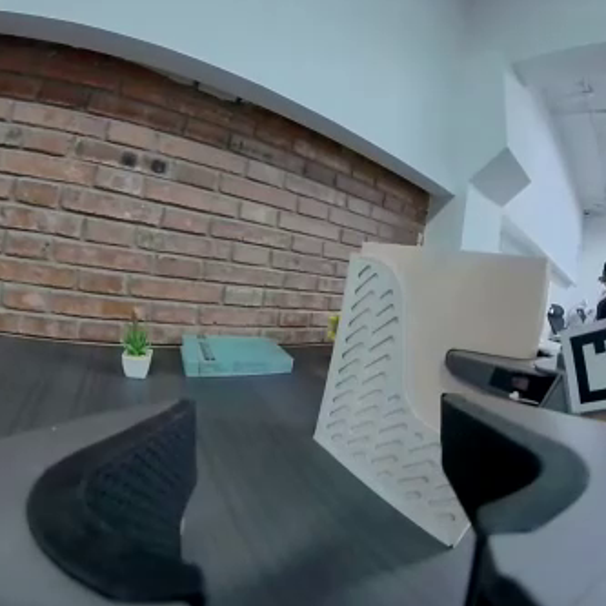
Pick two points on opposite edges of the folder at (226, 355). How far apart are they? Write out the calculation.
True size ≈ 25.4 cm
Opposite edges: (182, 355), (290, 355)
Size in the image = 290 - 182 = 108 px
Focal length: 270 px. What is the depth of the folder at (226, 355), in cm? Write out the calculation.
Distance = focal length · true size / size in the image = 270 · 25.4 / 108 = 63.5 cm
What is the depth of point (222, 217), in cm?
68.7
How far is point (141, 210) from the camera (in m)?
0.564
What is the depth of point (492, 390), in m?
0.216
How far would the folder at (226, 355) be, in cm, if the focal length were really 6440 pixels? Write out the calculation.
Distance = focal length · true size / size in the image = 6440 · 25.4 / 108 = 1514.6 cm
